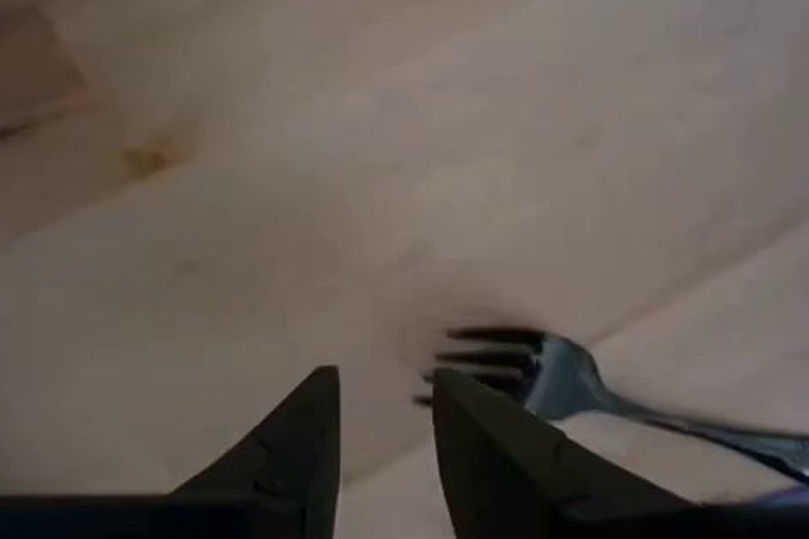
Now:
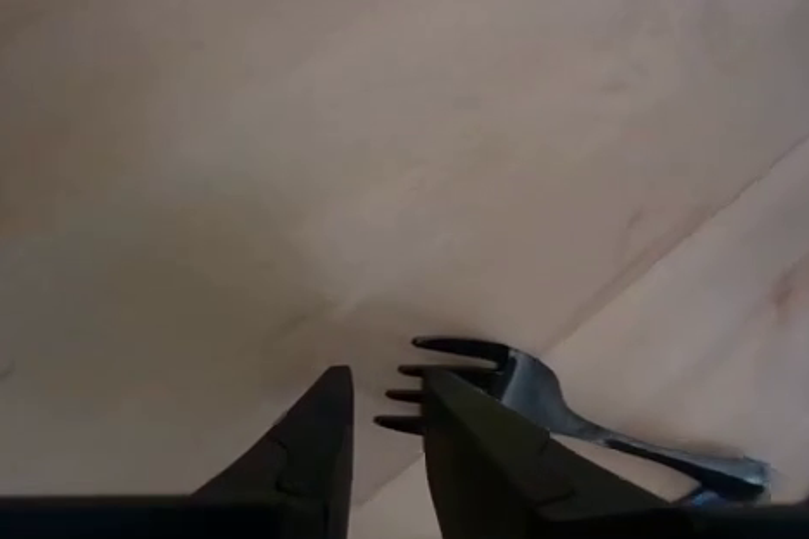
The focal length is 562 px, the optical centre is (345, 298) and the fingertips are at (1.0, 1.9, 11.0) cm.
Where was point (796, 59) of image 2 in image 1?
out of view
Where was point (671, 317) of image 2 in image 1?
[738, 321]
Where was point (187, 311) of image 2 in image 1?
[308, 249]
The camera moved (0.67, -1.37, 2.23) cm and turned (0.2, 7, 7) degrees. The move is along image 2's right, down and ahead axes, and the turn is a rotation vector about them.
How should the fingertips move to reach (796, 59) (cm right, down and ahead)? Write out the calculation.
Match in image 1: out of view, so can't triangulate
Depth by eye ≈ 16.2 cm
Right of the camera ≈ 13.2 cm
Down from the camera ≈ -7.0 cm
From the fingertips = (right, down, depth) - fingertips = (13.2, -7.0, 16.2) - (1.0, 1.9, 11.0) = (12.2, -8.9, 5.2) cm
Between the fingers? no
